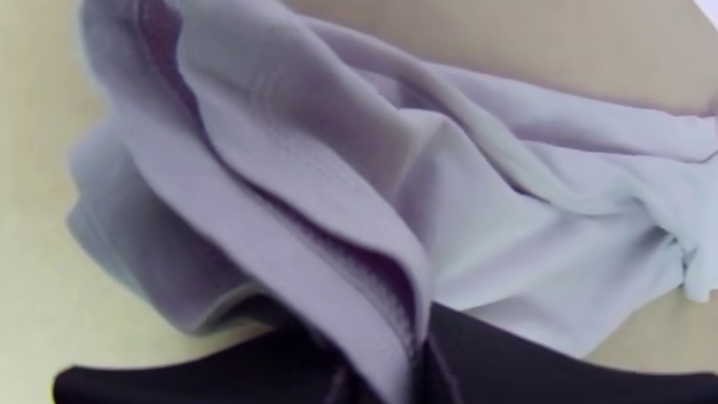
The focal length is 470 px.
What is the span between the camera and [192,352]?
15.6 centimetres

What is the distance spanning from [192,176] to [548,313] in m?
0.209

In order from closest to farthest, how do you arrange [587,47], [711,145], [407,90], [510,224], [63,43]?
[63,43]
[407,90]
[510,224]
[587,47]
[711,145]

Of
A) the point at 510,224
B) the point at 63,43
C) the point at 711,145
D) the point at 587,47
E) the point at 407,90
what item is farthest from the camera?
the point at 711,145

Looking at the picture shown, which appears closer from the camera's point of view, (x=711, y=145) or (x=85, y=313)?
(x=85, y=313)

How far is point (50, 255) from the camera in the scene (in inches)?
5.22

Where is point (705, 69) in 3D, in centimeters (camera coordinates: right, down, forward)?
(41.9, -16.0, 43.2)

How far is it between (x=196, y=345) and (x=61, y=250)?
5.9cm

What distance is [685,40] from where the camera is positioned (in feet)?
1.311

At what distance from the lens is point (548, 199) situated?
8.96 inches

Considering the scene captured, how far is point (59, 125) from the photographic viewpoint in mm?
135

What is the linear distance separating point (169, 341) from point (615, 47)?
35.0 centimetres

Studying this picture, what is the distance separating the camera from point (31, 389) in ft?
0.409

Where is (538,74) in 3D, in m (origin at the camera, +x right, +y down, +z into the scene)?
(0.105, -0.075, 0.252)

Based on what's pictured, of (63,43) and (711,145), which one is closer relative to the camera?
(63,43)

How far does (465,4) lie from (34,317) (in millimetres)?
242

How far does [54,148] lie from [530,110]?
22.3 centimetres

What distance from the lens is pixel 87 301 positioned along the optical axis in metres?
0.139

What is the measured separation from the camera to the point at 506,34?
0.241m

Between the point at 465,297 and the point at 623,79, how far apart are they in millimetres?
234

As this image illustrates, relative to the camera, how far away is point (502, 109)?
22.3cm

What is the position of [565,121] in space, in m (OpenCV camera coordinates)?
(0.120, -0.047, 0.250)

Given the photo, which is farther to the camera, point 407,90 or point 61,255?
point 407,90
